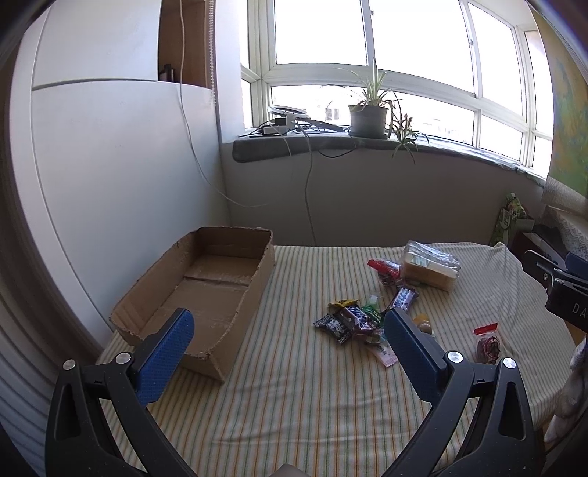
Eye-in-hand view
Operator: Please give distance of the box at (221, 272) from pixel (191, 375).
Robot: 20.4 centimetres.
Operator: How far are pixel (365, 58) and pixel (293, 229) from each other?
Robot: 126.6 centimetres.
Operator: Which one is farther, camera-wise: the box at (221, 272) or pixel (365, 58)?
Robot: Pixel (365, 58).
Operator: Need depth of pixel (293, 229) from the camera.
Robot: 82.0 centimetres.
